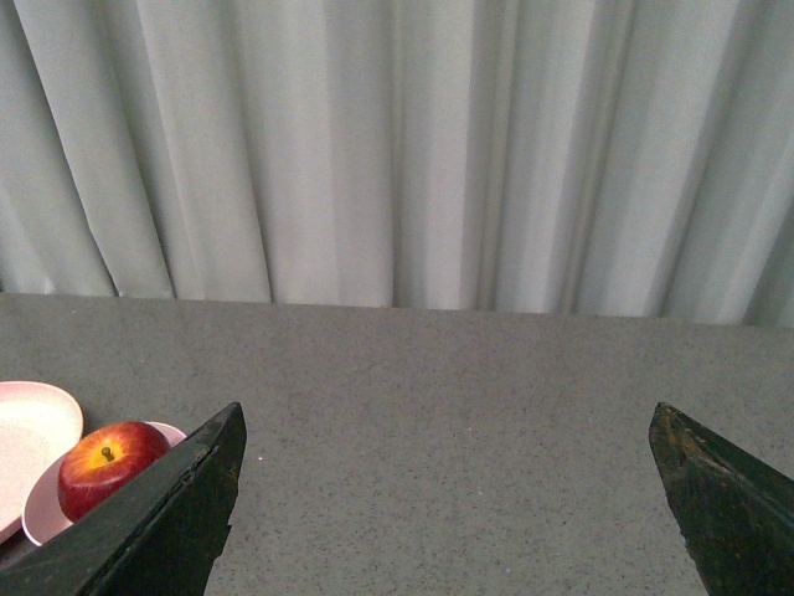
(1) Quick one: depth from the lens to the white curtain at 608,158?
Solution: around 63.3 cm
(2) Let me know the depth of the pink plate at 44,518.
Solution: around 37.0 cm
